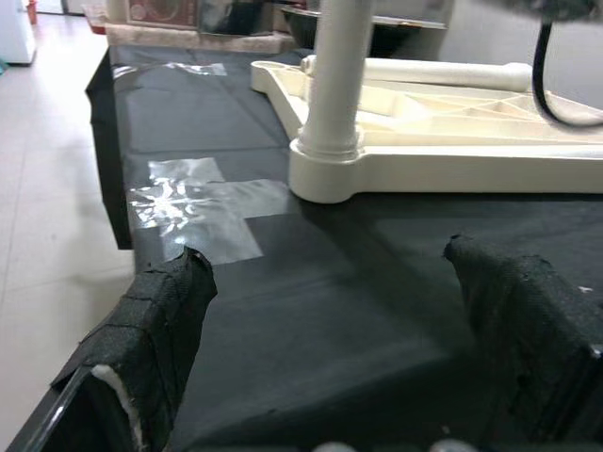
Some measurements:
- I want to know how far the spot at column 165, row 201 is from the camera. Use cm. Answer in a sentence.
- The spot at column 165, row 201 lies at roughly 25.4cm from the camera.
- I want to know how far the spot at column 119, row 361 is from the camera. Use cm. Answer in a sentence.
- The spot at column 119, row 361 lies at roughly 6.0cm from the camera.
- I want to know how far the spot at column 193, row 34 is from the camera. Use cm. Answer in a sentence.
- The spot at column 193, row 34 lies at roughly 101.5cm from the camera.
